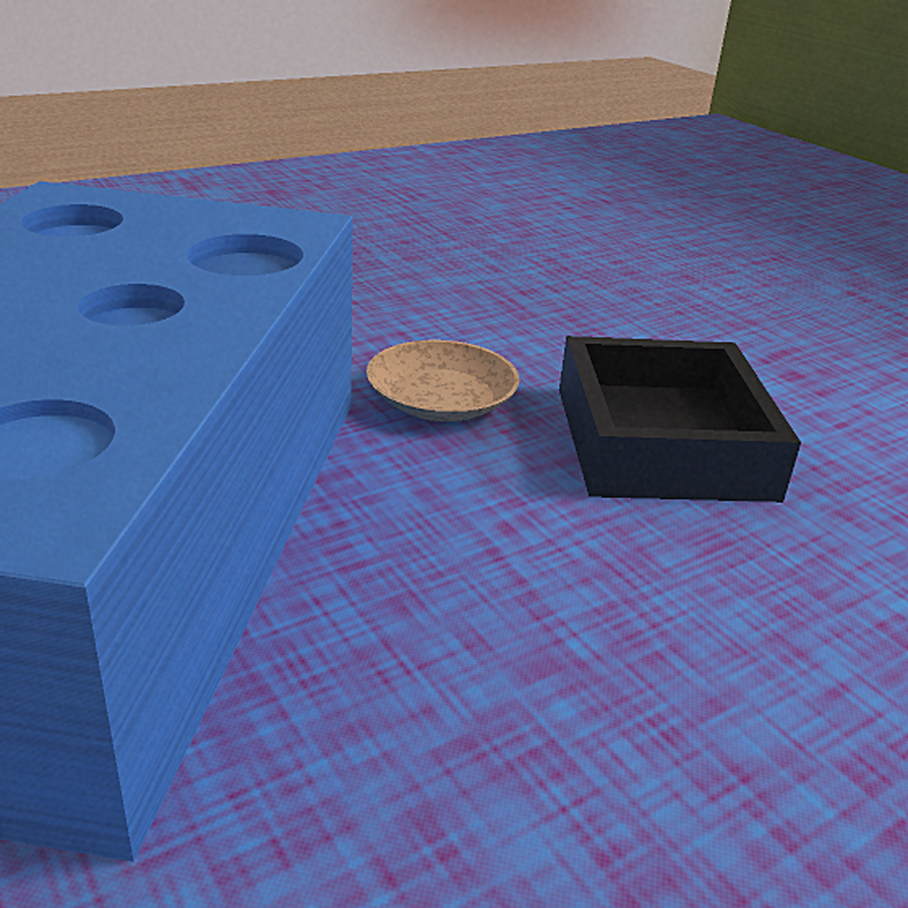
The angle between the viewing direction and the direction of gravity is 58 deg.
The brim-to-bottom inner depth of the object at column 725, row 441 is 1.9 cm.
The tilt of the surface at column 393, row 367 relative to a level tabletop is 43 deg.
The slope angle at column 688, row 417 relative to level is 0 deg.
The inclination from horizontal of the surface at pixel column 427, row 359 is 43 deg.
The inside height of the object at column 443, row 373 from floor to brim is 0.9 cm.
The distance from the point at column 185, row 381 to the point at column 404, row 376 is 17.6 cm.
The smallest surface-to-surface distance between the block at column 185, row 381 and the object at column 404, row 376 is 0.7 cm.
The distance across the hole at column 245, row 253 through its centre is 3.6 cm.
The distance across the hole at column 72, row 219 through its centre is 3.2 cm.
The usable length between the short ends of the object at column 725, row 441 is 6.5 cm.
